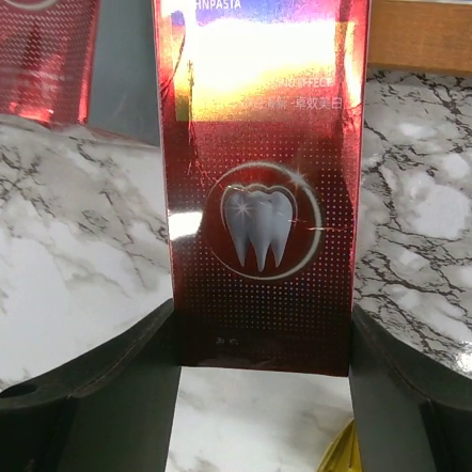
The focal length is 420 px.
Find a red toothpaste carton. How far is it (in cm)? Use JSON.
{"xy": [261, 77], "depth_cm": 10.6}
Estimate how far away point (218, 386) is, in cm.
19.8
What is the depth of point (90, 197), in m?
0.20
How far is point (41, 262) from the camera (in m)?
0.21
